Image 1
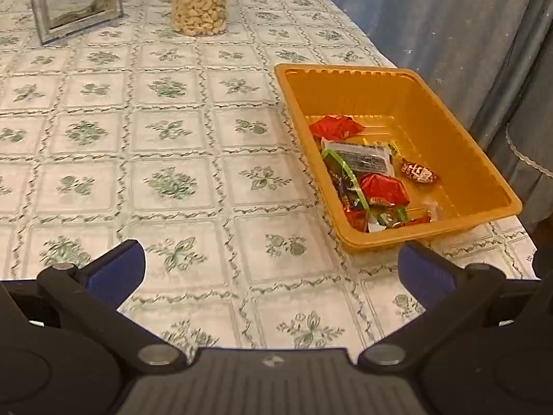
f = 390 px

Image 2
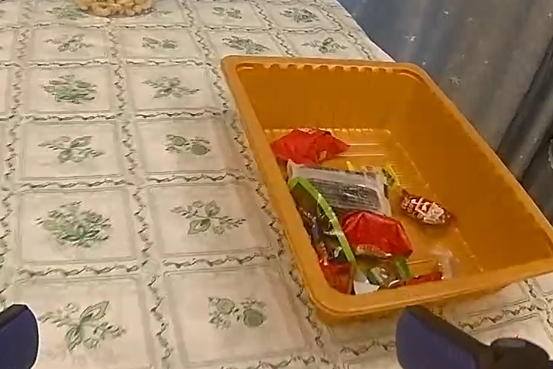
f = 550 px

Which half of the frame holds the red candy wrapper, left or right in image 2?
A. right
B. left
A
